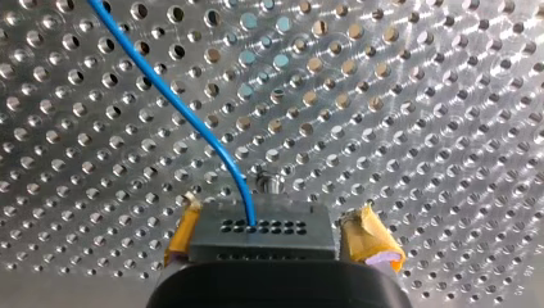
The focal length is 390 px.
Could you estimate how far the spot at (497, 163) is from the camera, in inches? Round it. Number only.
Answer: 10
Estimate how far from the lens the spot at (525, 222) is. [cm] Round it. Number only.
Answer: 28
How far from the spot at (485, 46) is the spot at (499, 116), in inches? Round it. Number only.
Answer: 2
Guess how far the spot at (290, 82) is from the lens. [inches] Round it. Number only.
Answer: 9
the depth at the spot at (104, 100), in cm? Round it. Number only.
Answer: 24
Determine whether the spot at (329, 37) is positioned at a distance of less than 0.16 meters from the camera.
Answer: no
